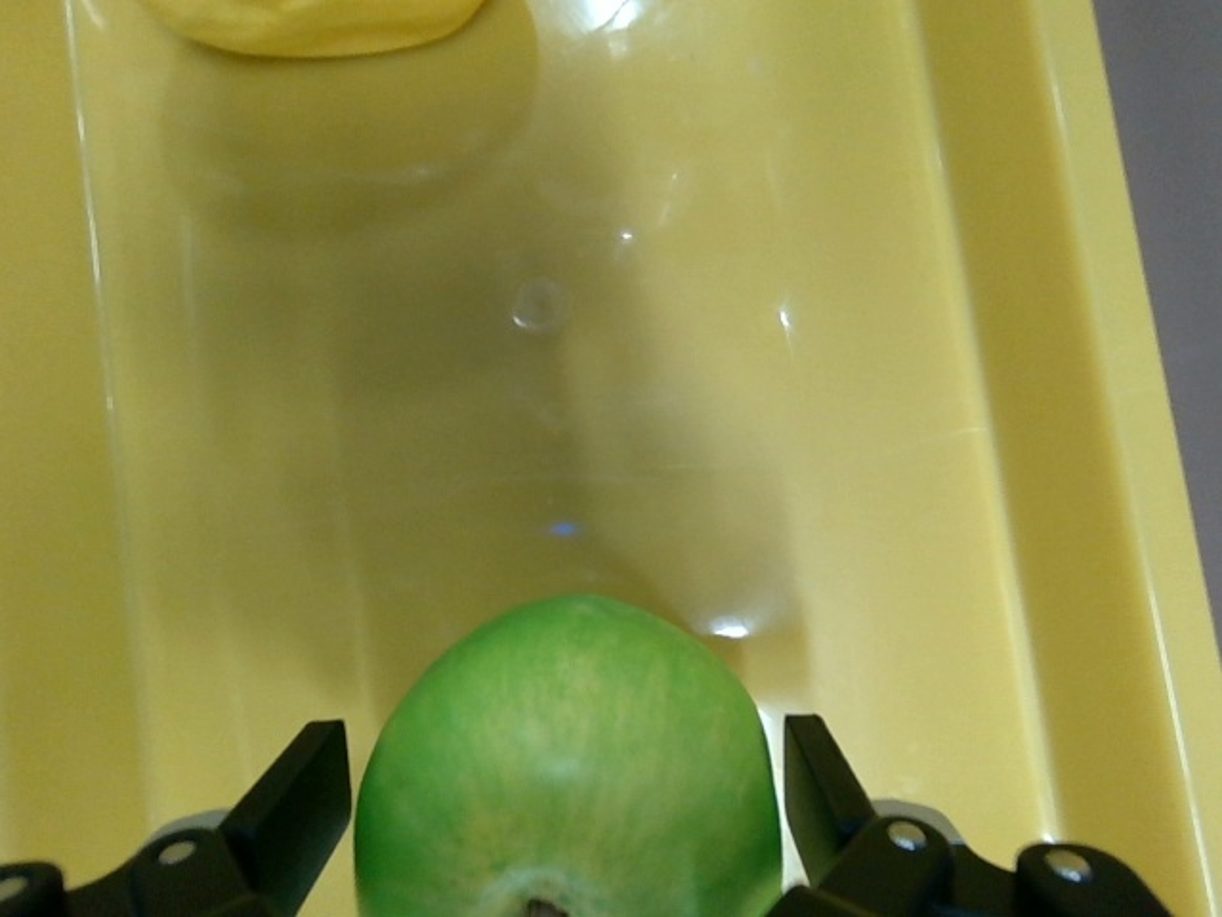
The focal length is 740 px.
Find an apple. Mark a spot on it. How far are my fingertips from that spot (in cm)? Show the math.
Where the fingertips would meet: at (566, 730), depth ≈ 16.4 cm
Apple: at (575, 768), depth ≈ 10.8 cm
Forward = object depth - fingertip depth = 10.8 - 16.4 = -5.6 cm
Right of the fingertips ≈ 0.5 cm
Down from the fingertips ≈ -1.5 cm
Straight-line distance = sqrt(forward^2 + right^2 + down^2) = sqrt((-5.6)^2 + 0.5^2 + (-1.5)^2) = 5.8 cm
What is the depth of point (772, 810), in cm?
12.0
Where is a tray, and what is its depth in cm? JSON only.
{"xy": [728, 316], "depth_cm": 18.4}
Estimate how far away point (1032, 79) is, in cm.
17.1
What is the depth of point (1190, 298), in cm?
19.1
